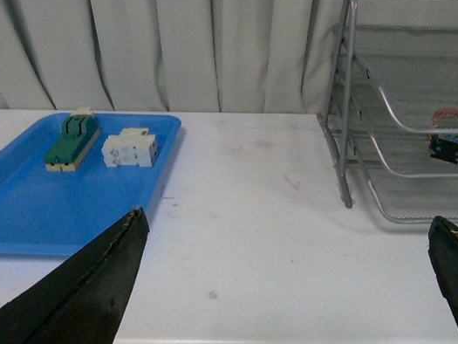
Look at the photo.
[request] Jaw opening for the white block near 129,147?
(a) 21.1 cm
(b) 8.5 cm
(c) 13.4 cm
[reply] b
[request] Straight-line distance, the white block near 129,147 to the green-and-cream block near 71,141?
(a) 21.3 cm
(b) 40.9 cm
(c) 11.1 cm
[reply] c
[request] Depth reading at the green-and-cream block near 71,141?
(a) 58.5 cm
(b) 36.2 cm
[reply] a
[request] What's the z-distance of the white block near 129,147 from the camera?
(a) 96.4 cm
(b) 18.9 cm
(c) 56.0 cm
(d) 32.5 cm
[reply] c
